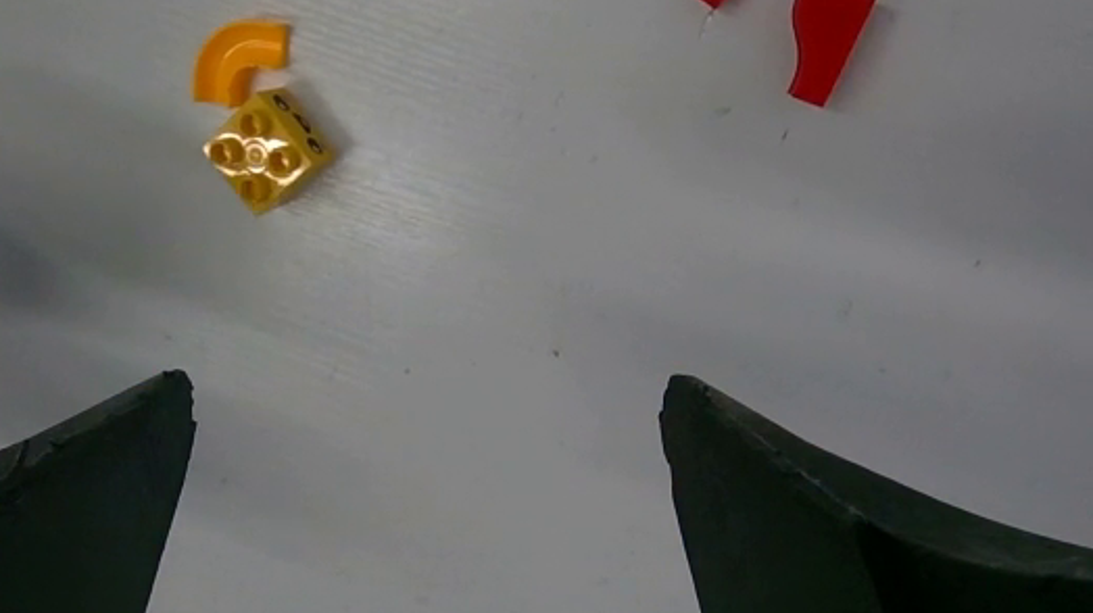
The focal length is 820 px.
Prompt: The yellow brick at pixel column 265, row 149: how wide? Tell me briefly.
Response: 1.4 inches wide.

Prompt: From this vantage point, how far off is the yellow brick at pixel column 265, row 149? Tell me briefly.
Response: 11.1 inches.

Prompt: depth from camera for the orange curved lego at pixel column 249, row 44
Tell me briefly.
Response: It's about 11.3 inches away.

